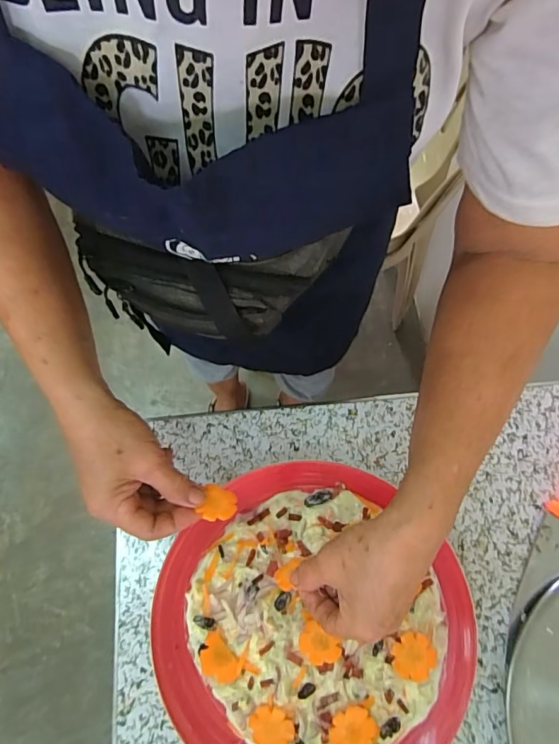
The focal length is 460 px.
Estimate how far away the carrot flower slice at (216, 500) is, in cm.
36.0
